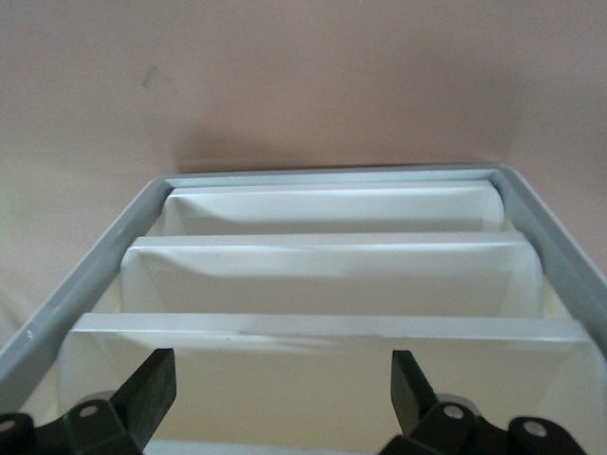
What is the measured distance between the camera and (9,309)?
0.47m

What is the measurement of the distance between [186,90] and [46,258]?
0.881 feet

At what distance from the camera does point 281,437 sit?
0.23 meters

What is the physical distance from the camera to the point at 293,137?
28.3 cm

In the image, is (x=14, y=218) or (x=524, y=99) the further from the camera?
(x=14, y=218)

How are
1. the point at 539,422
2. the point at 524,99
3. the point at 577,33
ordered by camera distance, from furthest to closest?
the point at 524,99 > the point at 577,33 > the point at 539,422

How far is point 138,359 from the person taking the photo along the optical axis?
0.19 meters

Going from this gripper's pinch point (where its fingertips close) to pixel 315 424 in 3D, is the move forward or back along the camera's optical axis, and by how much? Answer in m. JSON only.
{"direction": "forward", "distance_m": 0.050}

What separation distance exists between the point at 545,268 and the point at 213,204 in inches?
9.10

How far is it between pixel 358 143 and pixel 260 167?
8.1 centimetres

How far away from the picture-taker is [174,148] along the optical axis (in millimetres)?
300

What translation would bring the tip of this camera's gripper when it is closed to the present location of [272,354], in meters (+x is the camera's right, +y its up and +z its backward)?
(-0.006, 0.002, -0.017)

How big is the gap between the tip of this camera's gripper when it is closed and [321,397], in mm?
48

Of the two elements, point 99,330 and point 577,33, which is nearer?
point 99,330

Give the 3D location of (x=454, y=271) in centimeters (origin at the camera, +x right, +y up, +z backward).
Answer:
(9.2, -2.5, -22.7)

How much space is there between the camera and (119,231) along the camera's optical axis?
24.2 centimetres

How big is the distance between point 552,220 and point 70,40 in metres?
0.34

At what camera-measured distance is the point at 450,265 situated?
0.738 feet

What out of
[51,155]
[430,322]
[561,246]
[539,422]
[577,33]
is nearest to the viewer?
[539,422]

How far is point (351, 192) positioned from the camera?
0.28 metres

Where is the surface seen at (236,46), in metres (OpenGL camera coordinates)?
(-0.047, 0.125, -0.248)

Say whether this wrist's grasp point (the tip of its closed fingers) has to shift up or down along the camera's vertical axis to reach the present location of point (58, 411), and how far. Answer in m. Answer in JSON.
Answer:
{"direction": "down", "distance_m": 0.026}

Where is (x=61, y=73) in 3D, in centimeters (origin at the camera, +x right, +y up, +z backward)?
(-18.3, 11.8, -27.2)

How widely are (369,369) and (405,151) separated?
16.8 cm

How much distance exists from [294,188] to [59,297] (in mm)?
168

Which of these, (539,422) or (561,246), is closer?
(539,422)

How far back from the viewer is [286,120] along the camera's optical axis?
275mm
